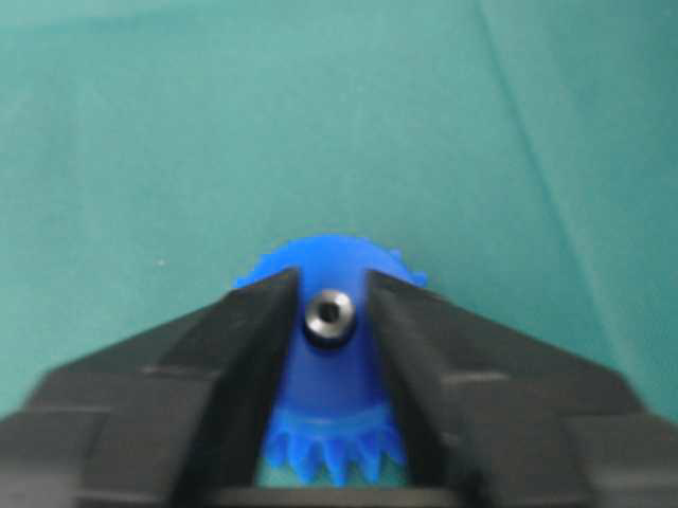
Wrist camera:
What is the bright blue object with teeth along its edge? It looks like a plastic gear.
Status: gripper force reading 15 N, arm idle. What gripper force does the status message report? The reported gripper force is 15 N.
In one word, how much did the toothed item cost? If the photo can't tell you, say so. Unknown
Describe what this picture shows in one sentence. A blurry close-up shows dark gripper fingers on either side of a blue toothed plastic piece with a shiny metal part in its middle, over a green surface.
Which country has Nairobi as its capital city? Nairobi is the capital of Kenya.
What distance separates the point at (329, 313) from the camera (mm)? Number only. 159
